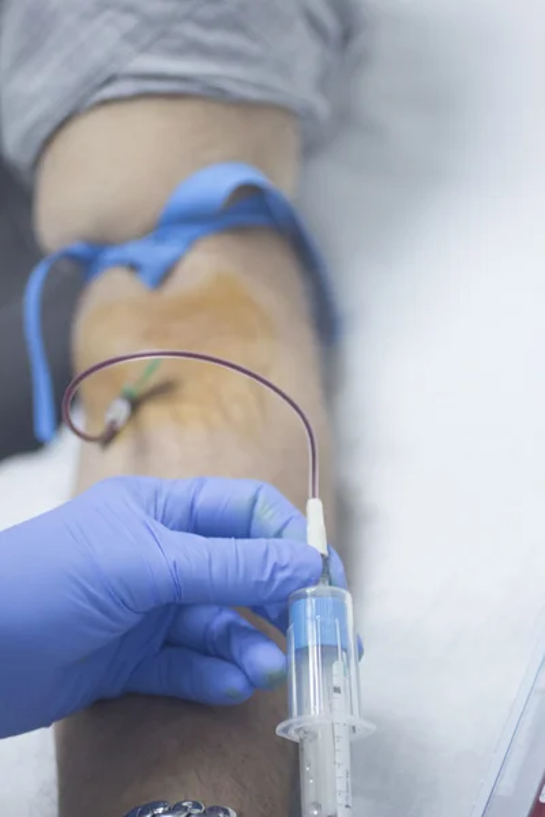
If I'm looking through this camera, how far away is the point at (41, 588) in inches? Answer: 16.2 inches
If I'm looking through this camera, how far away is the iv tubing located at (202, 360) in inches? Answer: 20.3 inches
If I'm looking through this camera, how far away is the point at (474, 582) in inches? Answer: 18.6 inches
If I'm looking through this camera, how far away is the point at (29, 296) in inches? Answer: 22.7 inches
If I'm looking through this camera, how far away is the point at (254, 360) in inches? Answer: 20.4 inches
